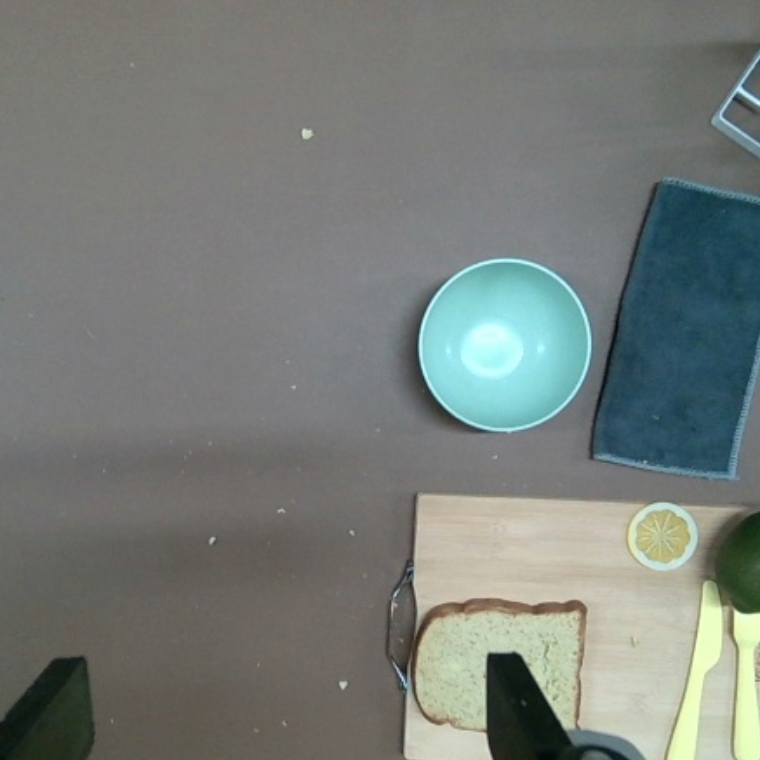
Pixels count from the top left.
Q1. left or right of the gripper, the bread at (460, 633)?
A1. right

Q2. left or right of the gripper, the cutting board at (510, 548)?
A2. right

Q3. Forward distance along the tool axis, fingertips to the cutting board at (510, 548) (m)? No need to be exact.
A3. 0.39

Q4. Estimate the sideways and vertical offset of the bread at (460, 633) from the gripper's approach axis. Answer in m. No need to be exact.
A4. right by 0.12, down by 0.16

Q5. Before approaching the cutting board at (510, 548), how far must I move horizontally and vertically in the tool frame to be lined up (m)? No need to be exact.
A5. right by 0.16, down by 0.09

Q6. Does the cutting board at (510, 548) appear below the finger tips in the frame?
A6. no

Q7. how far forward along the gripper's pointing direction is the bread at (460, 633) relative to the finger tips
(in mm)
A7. 372

